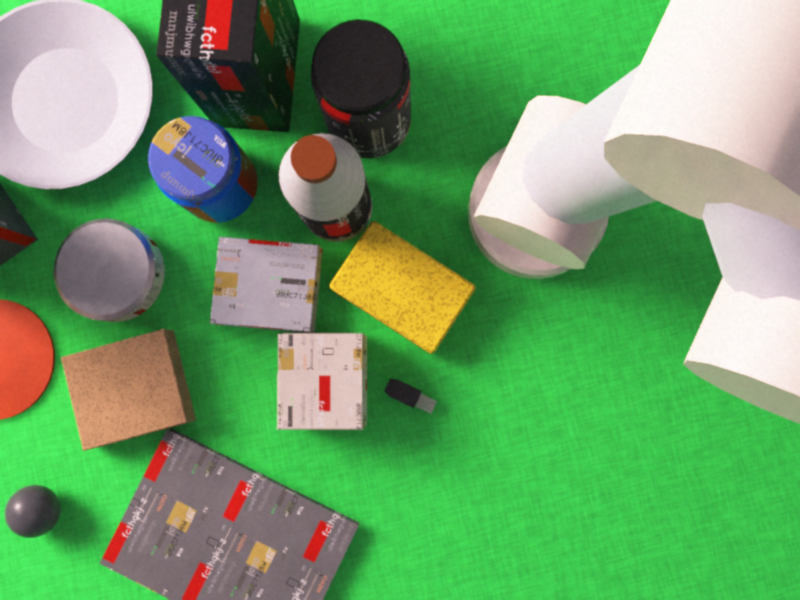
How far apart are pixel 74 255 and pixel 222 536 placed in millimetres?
263

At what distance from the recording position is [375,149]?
0.704 m

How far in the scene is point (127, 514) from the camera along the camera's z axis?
704mm

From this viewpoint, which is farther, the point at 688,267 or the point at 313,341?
the point at 688,267

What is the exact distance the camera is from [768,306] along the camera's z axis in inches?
14.37

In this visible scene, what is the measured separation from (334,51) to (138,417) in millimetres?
333

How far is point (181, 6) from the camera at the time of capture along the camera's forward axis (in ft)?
1.887

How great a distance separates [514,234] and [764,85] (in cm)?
31.0

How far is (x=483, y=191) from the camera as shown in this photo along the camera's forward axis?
698mm

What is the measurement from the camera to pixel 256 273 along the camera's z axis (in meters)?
0.702

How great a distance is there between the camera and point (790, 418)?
42.0cm

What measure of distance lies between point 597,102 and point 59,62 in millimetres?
512

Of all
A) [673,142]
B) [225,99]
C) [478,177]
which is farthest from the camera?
[478,177]

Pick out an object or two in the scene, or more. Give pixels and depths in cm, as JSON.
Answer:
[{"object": "plug", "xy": [409, 395], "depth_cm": 70.7}, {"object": "jar", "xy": [363, 86], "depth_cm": 60.6}]

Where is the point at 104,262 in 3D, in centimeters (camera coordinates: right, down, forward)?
(-24.4, -3.1, 69.9)

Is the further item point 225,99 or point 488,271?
point 488,271

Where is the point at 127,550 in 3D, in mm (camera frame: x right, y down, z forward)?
(-226, 208, 702)

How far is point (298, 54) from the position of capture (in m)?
0.747
